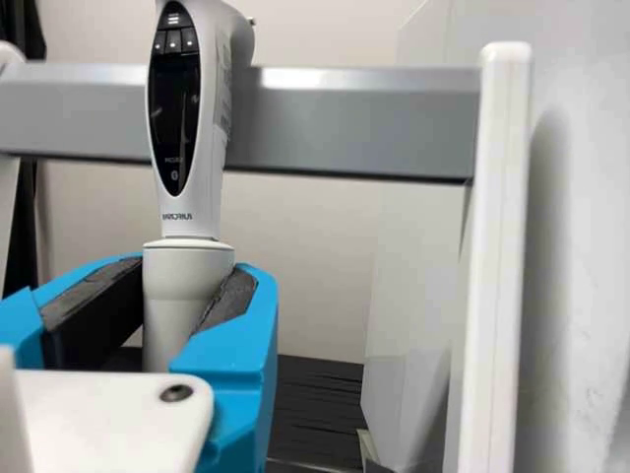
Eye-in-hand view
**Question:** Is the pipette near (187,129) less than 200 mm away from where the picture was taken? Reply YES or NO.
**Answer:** YES

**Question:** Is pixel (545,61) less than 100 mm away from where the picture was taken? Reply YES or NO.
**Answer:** NO

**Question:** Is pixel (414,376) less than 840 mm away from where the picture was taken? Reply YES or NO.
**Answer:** YES

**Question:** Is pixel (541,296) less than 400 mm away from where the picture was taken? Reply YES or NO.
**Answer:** YES

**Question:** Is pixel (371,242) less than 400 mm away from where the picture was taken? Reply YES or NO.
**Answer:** NO

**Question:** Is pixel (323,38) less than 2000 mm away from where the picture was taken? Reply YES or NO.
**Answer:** YES

